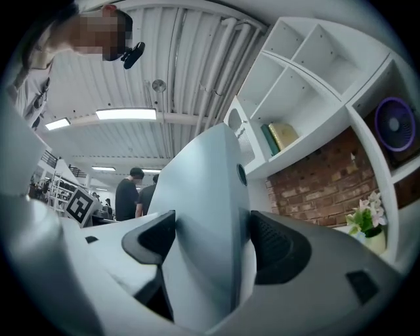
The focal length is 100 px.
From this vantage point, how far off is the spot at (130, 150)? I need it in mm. Approx. 2954 mm.
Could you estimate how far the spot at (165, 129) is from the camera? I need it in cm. Approx. 230.1 cm.
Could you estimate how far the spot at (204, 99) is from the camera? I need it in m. Approx. 1.366 m.
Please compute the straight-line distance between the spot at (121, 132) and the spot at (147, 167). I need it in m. Approx. 1.884 m.
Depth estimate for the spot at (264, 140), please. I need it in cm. Approx. 54.7 cm.
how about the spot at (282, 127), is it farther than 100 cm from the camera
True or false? False.
